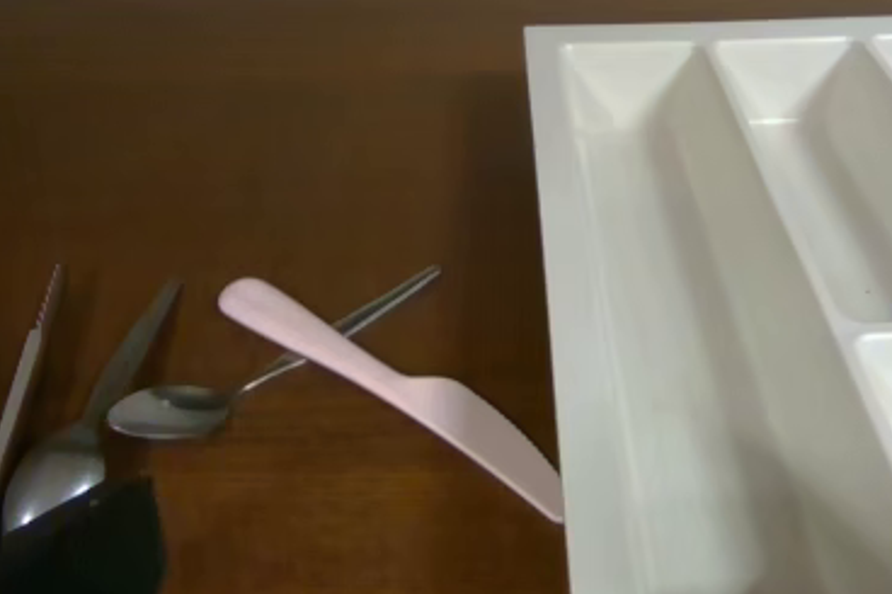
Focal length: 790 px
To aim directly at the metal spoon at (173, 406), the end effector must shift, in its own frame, down.
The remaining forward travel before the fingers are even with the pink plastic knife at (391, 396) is 17 cm.
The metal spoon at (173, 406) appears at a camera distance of 28 cm.
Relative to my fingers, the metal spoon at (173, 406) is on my left.
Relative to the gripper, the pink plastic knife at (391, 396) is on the left.
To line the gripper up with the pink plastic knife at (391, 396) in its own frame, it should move 5 cm left and 11 cm down.
